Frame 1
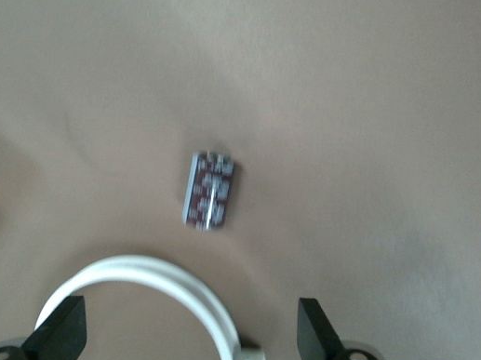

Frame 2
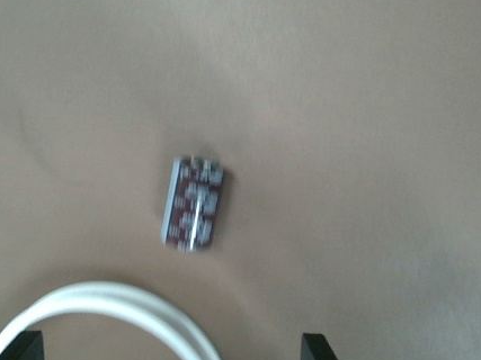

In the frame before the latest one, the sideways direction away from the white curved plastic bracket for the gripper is right.
